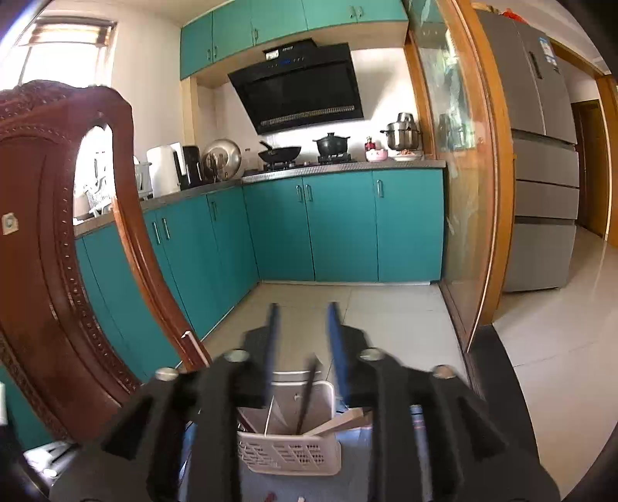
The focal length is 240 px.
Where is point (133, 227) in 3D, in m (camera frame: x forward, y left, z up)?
(0.254, 0.226, 0.032)

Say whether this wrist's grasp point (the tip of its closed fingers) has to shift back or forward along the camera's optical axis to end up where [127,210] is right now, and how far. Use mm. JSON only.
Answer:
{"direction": "forward", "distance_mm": 118}

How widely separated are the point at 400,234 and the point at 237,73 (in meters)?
1.597

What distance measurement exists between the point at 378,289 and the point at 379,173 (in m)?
0.722

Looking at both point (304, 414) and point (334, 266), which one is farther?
point (334, 266)

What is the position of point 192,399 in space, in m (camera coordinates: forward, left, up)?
(0.063, 0.039, -0.051)

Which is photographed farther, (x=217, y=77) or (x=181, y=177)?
(x=217, y=77)

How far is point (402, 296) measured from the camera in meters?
1.353

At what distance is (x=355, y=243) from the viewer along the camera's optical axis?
143.0 centimetres

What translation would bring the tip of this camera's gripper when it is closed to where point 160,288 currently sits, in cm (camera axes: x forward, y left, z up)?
(15.5, 20.2, -1.5)

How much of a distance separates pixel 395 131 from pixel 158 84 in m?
1.778

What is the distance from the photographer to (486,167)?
2.032 ft

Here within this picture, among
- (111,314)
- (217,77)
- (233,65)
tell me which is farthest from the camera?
(217,77)

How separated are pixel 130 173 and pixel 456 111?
1.231m

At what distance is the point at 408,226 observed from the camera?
129.1 cm

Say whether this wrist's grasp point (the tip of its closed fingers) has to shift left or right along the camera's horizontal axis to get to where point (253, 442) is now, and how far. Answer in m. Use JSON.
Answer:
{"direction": "left", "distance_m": 0.052}

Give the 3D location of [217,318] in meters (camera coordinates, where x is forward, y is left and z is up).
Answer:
(1.243, 0.496, -0.381)

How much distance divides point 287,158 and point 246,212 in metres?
0.472

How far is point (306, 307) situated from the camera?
1.389m

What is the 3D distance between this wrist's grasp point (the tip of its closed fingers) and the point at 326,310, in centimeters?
125.4

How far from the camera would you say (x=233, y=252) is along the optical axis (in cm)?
141.4

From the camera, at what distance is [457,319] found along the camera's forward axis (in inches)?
38.41

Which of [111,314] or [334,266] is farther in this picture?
[334,266]

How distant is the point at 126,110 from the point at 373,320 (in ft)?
4.213

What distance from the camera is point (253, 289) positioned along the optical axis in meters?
1.665

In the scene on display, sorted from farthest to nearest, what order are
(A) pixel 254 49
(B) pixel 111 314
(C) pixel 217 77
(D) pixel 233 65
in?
(C) pixel 217 77
(D) pixel 233 65
(A) pixel 254 49
(B) pixel 111 314

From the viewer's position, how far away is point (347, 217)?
1.382 metres
